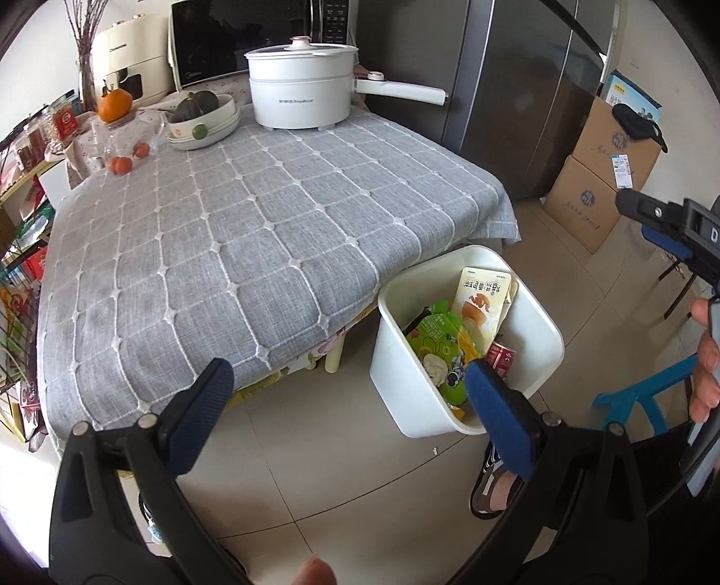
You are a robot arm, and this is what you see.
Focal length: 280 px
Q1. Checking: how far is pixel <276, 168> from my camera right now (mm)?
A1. Estimated at 395 millimeters.

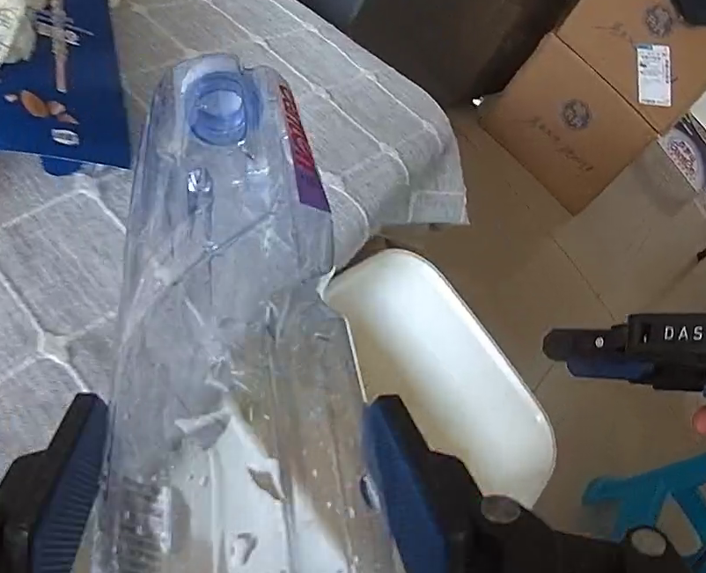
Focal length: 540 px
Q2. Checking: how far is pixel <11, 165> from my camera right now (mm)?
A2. Estimated at 240 millimeters.

